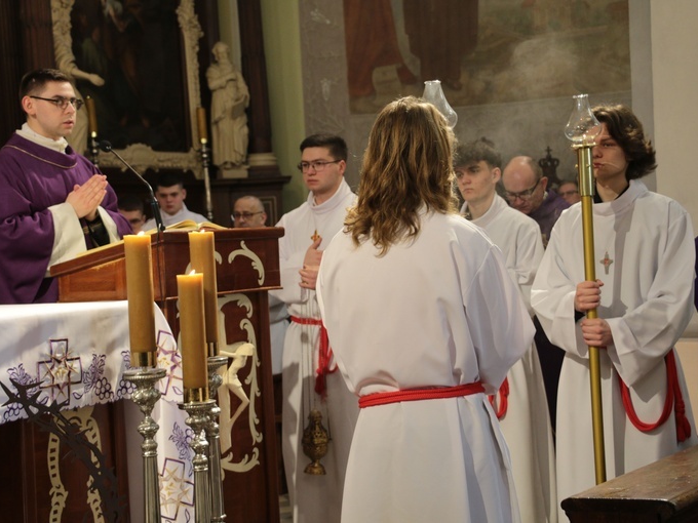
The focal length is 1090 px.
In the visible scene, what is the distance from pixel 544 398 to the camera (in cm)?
511

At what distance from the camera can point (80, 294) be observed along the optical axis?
12.7ft

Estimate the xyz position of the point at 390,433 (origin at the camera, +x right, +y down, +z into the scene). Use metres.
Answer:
(0.12, 0.50, 3.15)

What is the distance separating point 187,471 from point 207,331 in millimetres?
1352

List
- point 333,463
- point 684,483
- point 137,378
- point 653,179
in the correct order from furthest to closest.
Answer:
point 653,179
point 333,463
point 684,483
point 137,378

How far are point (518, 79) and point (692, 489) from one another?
7.66m

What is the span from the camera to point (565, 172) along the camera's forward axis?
937 cm

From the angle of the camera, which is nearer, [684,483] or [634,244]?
[684,483]

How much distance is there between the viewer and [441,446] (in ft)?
10.2

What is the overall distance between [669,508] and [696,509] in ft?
0.59

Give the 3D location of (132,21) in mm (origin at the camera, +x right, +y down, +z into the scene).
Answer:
(-1935, -2155, 9750)

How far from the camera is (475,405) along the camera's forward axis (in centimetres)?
315

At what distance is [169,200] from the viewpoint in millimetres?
8723

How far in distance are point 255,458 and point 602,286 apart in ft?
5.00

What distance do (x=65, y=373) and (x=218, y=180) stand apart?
286 inches

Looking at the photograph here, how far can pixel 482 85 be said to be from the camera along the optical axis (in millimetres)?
9846

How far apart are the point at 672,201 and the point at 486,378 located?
5.03 ft

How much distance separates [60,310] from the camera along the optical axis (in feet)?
10.2

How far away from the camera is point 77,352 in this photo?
313 centimetres

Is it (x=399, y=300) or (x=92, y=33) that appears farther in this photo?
(x=92, y=33)

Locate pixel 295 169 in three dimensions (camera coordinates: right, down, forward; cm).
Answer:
(-53, -91, 1080)

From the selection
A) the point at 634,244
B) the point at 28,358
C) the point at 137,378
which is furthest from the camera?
the point at 634,244

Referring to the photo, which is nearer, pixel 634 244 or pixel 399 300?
pixel 399 300
